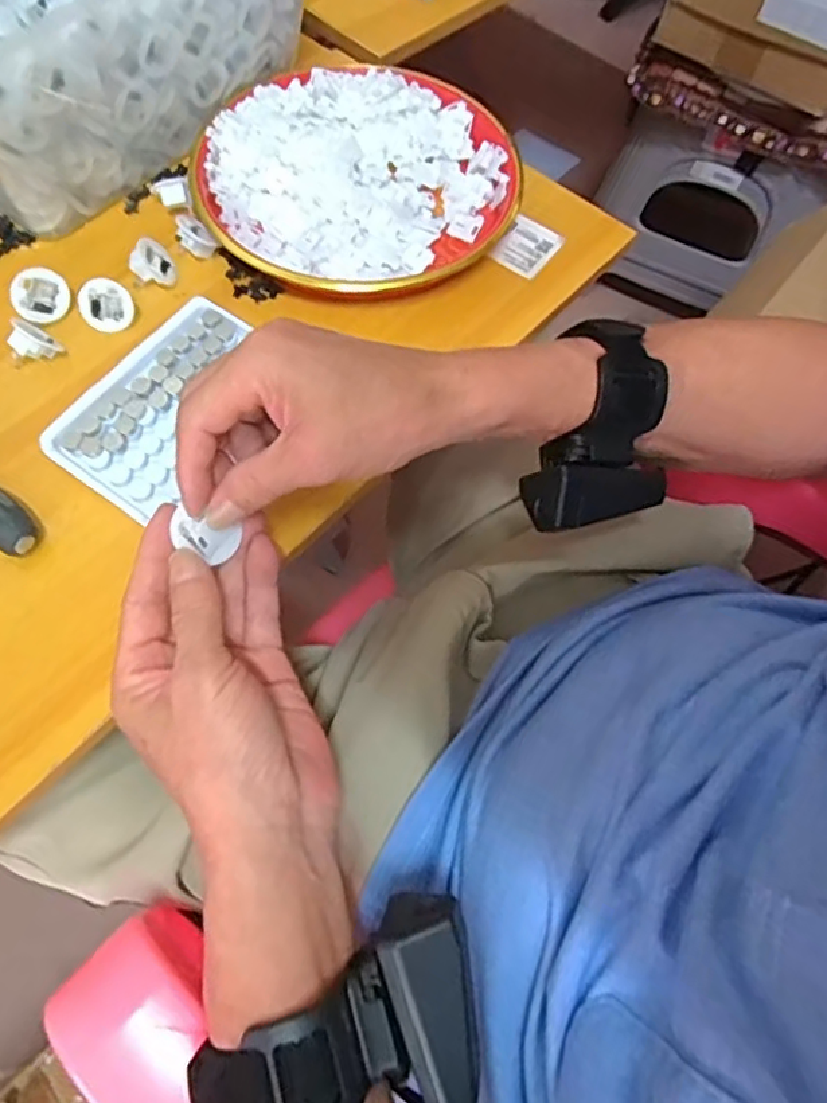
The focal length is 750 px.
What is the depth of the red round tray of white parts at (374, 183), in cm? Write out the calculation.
Edges: (187, 180), (520, 180)
Physical size: about 23.3 cm
Apparent size = 520 - 187 = 333 px
Distance = focal length * physical size / apparent size = 750 * 23.3 / 333 = 52.5 cm
